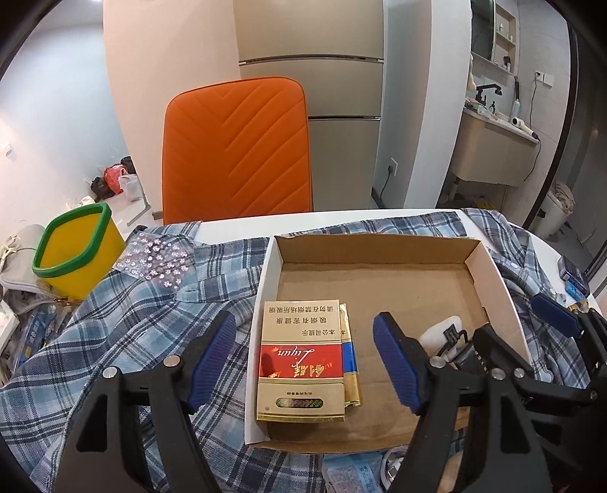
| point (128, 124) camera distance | 99 cm. |
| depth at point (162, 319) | 19 cm. |
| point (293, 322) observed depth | 16 cm. |
